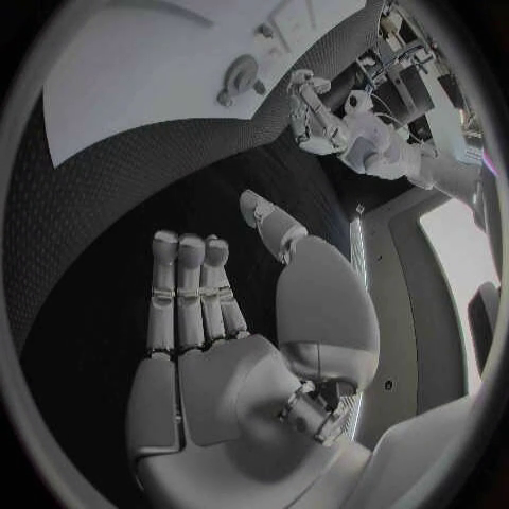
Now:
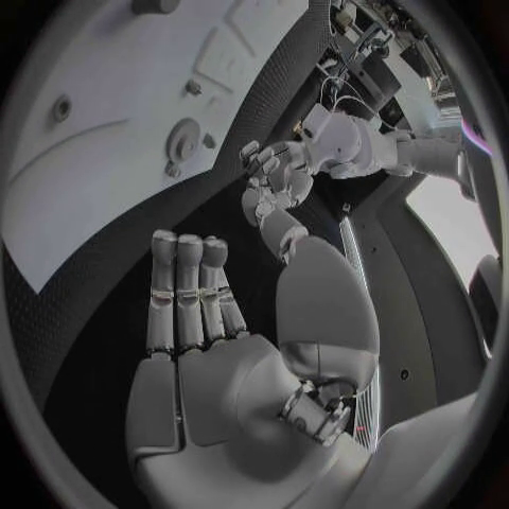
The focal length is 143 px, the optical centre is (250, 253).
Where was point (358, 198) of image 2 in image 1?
[372, 205]
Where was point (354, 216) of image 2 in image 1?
[366, 220]
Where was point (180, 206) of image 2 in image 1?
[214, 146]
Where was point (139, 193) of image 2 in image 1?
[189, 107]
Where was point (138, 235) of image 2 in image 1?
[172, 157]
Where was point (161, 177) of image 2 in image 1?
[212, 101]
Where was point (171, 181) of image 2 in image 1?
[218, 111]
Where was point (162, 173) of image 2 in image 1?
[214, 98]
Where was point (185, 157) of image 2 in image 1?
[240, 90]
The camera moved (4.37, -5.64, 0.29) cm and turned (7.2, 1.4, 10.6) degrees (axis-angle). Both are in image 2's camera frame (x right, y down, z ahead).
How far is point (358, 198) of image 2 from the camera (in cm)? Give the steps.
Match in image 1: (372, 205)
Lens distortion: too large to triangulate
Depth by eye ≈ 221.1 cm
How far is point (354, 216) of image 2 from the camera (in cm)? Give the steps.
Match in image 1: (366, 220)
Lens distortion: too large to triangulate
Depth by eye ≈ 228.5 cm
